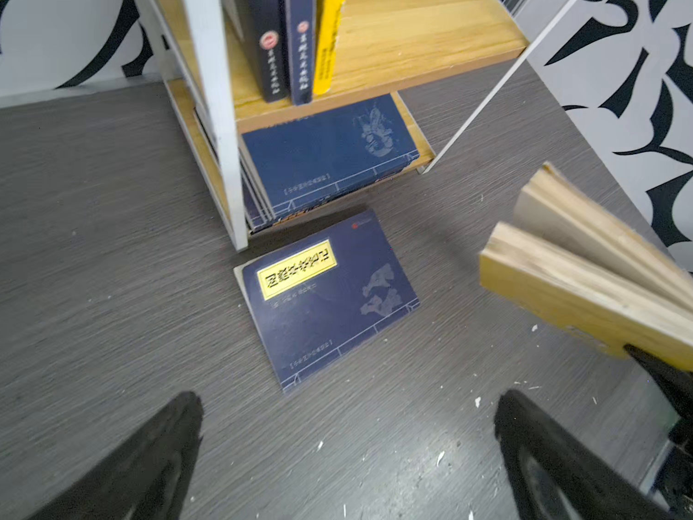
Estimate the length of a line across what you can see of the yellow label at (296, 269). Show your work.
Actual size ≈ 8.9 cm
Edge pixels: (260, 286), (332, 253)
Size in the image = √((332 - 260)² + (286 - 253)²) = 79 px
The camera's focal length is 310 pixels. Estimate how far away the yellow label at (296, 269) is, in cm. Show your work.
Distance = focal length · actual size / size in the image = 310 · 8.9 / 79 = 34.9 cm
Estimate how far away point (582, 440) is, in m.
0.388
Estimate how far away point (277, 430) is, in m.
0.301
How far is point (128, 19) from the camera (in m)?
0.359
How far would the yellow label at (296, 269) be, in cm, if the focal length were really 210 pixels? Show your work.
Distance = focal length · actual size / size in the image = 210 · 8.9 / 79 = 23.7 cm
